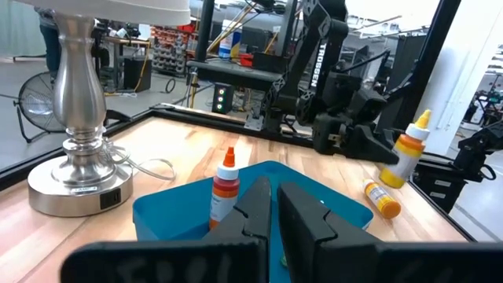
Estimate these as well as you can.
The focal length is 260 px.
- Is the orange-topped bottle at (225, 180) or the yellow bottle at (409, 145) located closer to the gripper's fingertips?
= orange-topped bottle
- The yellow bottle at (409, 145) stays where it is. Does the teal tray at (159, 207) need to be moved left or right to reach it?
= right
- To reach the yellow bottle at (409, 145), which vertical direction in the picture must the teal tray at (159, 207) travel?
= up
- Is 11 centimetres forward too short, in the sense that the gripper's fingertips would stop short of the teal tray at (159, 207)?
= yes
